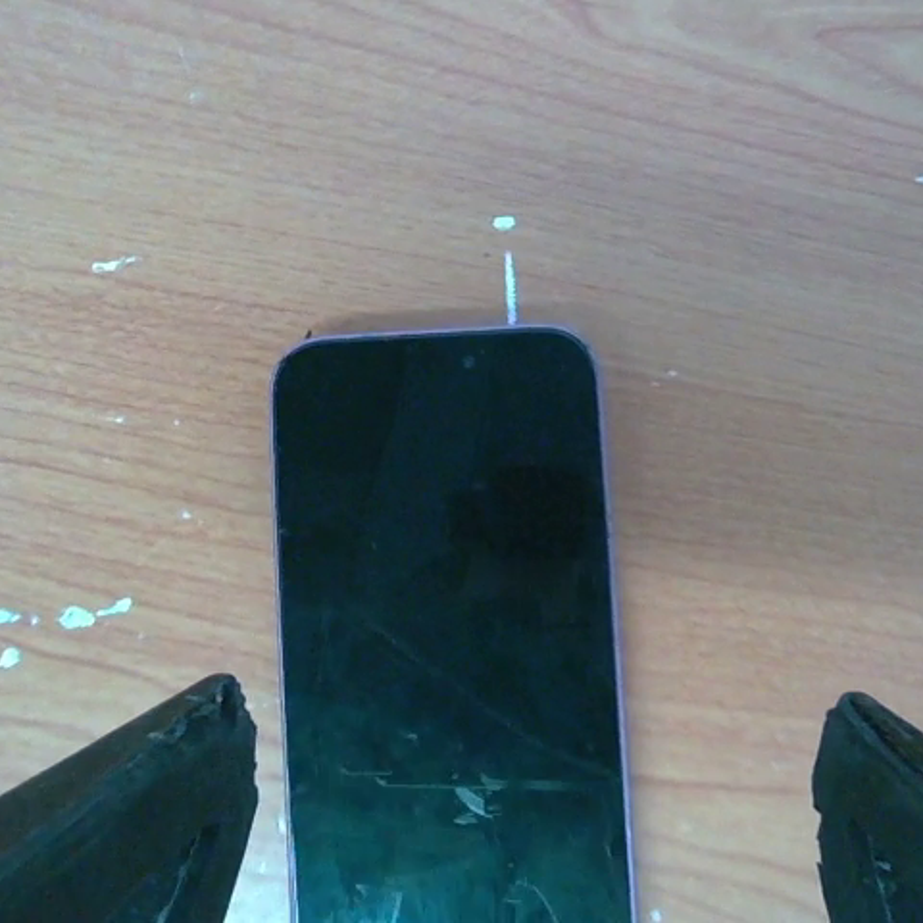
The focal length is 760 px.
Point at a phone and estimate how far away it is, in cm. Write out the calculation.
Position in the image: (456, 725)
Edge pixels: (281, 640), (615, 622)
Span in pixels = √((615 - 281)² + (640 - 622)²) = 334 px
True span ≈ 7.0 cm
Distance from the camera = focal length · true span / span in pixels = 760 · 7.0 / 334 = 15.9 cm
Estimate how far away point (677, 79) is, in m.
0.180
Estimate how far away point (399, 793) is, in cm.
15.5
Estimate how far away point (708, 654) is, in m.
0.167
